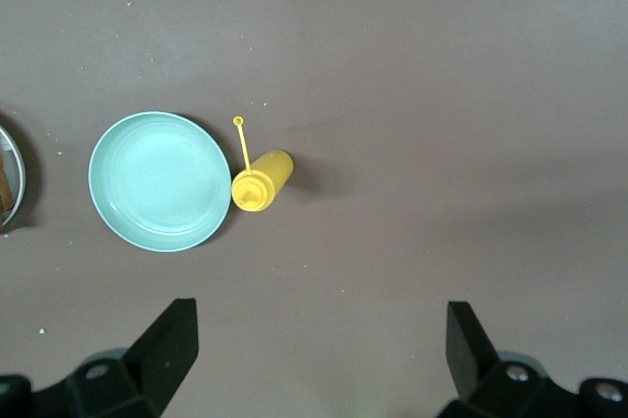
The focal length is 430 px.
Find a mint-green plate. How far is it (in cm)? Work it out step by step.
Location: (160, 179)
Edge pixels: (160, 112), (160, 251)
Apparent size = 251 - 112 = 139 px
True size: about 19.7 cm
Distance = focal length * true size / apparent size = 430 * 19.7 / 139 = 60.9 cm
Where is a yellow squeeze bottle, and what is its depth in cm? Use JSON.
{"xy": [263, 184], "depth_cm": 45.8}
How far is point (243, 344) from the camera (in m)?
0.652
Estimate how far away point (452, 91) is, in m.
0.580
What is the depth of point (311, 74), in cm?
57.9
